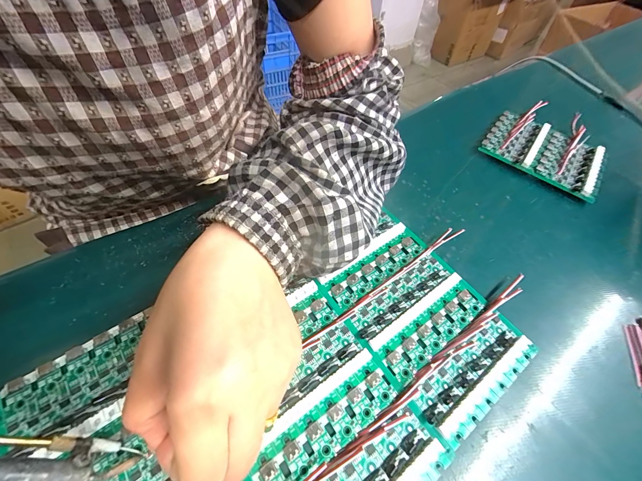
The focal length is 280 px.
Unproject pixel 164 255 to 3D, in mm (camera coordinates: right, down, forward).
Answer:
(-131, 13, 238)

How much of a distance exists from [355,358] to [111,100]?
0.220 meters

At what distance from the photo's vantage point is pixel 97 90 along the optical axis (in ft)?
0.531

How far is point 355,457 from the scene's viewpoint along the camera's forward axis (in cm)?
16.2

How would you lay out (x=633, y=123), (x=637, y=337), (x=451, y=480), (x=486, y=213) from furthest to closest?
1. (x=633, y=123)
2. (x=486, y=213)
3. (x=637, y=337)
4. (x=451, y=480)

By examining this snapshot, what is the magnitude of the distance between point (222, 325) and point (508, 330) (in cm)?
20.6

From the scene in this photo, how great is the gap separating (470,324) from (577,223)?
175 mm

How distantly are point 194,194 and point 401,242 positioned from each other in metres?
0.213

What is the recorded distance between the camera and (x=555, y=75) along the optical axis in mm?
458

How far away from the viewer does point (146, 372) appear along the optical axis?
0.467 feet

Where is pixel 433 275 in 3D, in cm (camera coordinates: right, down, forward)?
(9.4, 2.9, 23.7)

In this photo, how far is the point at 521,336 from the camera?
8.16 inches

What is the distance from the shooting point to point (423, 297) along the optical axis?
0.223m

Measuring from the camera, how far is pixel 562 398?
193mm

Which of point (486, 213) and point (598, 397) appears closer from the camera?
point (598, 397)

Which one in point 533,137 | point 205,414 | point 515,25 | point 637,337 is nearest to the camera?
point 205,414

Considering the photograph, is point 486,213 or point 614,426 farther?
point 486,213

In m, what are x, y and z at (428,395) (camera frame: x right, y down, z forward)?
(0.071, 0.103, 0.187)

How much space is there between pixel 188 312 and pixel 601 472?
25.6 cm

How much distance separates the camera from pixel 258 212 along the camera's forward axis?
0.169 metres

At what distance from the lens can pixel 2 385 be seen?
17.9 centimetres

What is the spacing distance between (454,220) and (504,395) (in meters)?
0.152

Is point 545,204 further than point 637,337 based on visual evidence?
Yes
